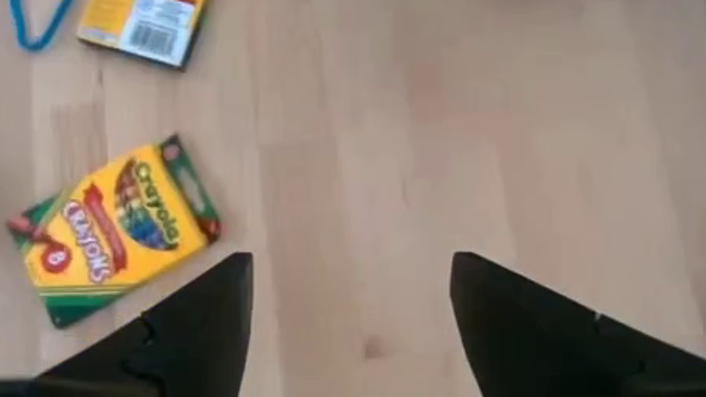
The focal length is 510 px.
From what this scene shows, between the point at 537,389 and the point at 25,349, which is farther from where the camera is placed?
the point at 25,349

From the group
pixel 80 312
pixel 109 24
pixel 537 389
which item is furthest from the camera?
pixel 109 24

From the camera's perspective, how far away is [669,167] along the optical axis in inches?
12.11

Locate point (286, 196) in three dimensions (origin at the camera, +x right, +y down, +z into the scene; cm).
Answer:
(-4.0, -0.1, 29.8)

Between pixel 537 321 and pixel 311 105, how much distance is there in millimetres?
248

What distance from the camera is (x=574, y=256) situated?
29.8 centimetres

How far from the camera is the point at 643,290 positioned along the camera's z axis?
29.7 centimetres

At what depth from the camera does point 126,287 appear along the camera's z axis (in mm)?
278

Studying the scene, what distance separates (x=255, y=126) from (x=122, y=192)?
0.09 m

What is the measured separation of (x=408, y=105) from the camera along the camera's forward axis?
0.31 meters

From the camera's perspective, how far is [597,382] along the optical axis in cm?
6.4

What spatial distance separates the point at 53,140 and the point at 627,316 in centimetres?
35.3

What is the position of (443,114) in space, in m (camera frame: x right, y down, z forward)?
(0.054, -0.051, 0.308)

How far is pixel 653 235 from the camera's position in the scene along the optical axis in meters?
0.30

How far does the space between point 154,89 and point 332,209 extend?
0.13m

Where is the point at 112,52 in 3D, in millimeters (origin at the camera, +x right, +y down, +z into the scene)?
(-154, -93, 308)

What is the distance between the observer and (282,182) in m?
0.30

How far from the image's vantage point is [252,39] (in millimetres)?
312

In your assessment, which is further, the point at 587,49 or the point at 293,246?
the point at 587,49

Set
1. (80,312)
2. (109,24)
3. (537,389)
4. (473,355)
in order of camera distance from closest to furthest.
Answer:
(537,389) → (473,355) → (80,312) → (109,24)

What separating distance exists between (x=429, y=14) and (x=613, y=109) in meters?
0.12

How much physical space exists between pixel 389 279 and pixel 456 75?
5.09 inches

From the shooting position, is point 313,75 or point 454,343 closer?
point 454,343
